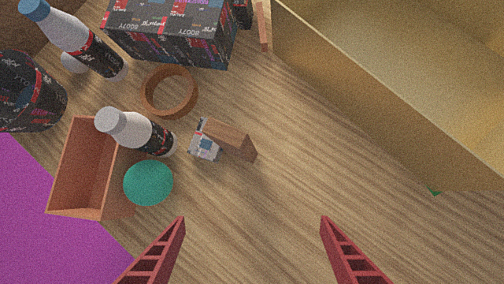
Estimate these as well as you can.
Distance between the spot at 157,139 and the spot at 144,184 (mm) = 64
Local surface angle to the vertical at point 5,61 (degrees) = 15
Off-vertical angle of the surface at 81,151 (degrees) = 0
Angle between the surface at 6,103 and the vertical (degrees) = 16
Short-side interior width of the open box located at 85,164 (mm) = 77
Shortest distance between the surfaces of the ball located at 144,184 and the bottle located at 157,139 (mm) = 9
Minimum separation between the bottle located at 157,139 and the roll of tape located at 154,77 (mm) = 19
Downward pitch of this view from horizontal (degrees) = 75
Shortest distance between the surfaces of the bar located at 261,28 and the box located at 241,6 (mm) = 6
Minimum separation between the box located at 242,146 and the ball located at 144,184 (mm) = 85
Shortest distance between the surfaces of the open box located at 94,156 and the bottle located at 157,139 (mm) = 4
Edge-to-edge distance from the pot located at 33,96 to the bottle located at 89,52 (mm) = 61
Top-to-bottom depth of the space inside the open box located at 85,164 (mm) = 66
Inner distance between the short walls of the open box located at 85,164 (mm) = 132
